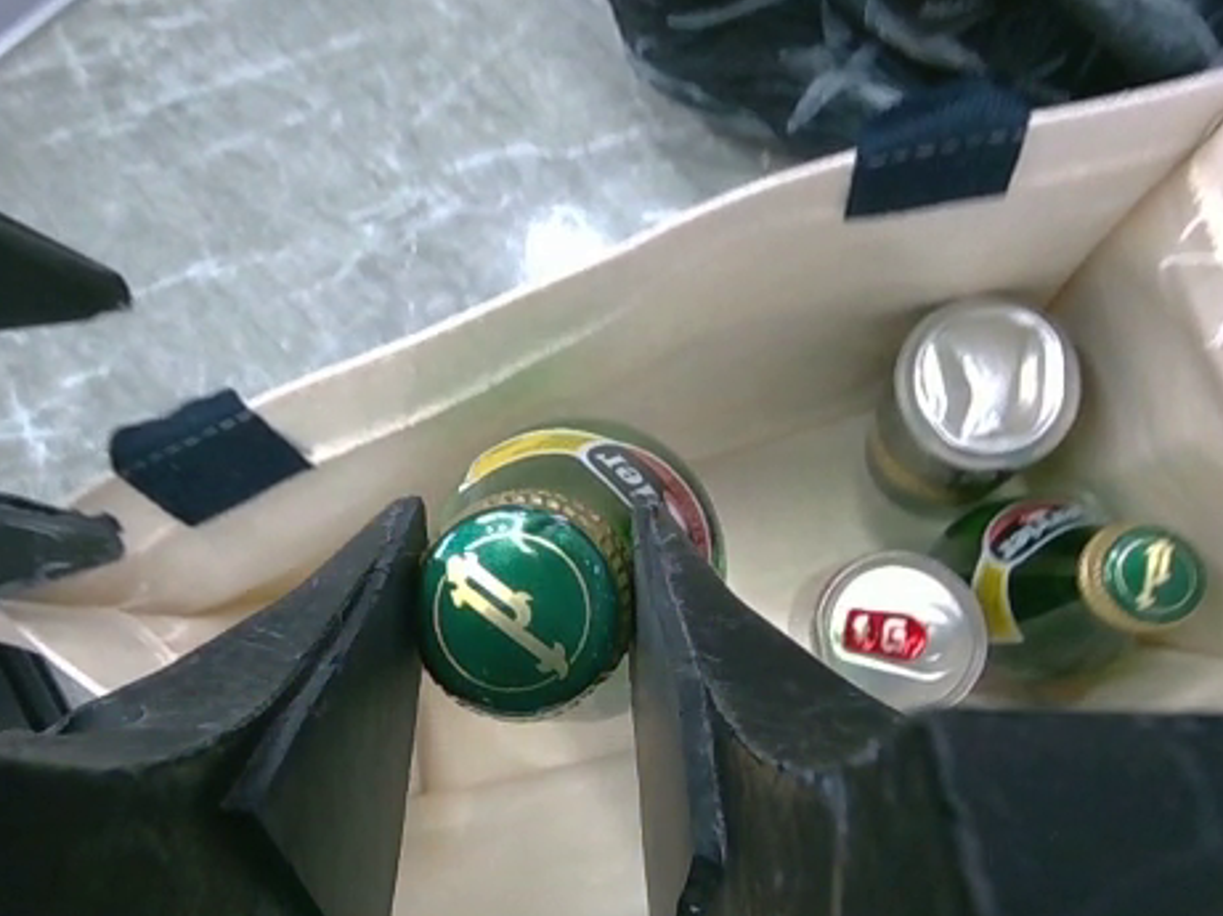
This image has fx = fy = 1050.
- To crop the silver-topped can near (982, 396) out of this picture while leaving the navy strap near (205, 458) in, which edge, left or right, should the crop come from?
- right
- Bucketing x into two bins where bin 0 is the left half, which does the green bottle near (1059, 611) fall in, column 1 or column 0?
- column 1
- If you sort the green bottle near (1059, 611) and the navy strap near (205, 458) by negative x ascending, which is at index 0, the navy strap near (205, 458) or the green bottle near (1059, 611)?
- the green bottle
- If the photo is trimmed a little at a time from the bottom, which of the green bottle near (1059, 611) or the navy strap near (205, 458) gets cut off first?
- the green bottle
